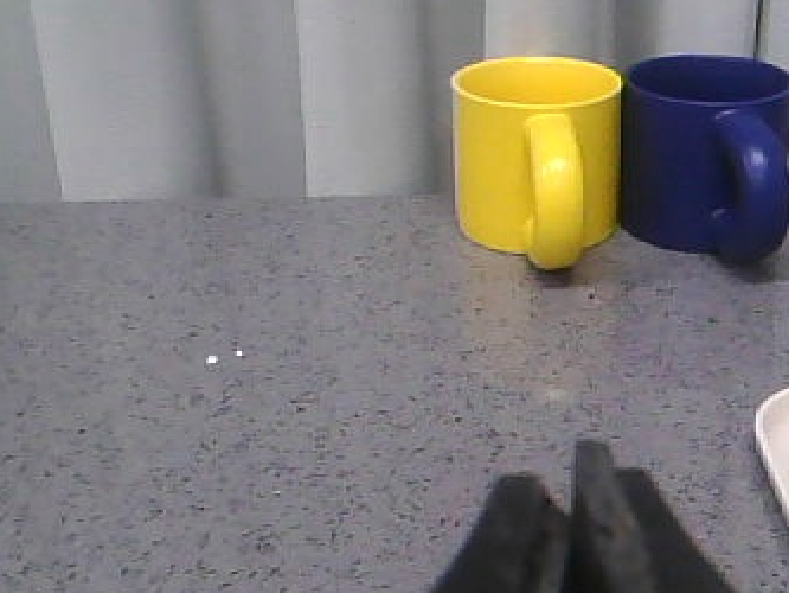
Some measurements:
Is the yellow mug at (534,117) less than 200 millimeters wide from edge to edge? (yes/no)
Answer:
Yes.
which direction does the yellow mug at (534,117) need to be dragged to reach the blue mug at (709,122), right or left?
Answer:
Right.
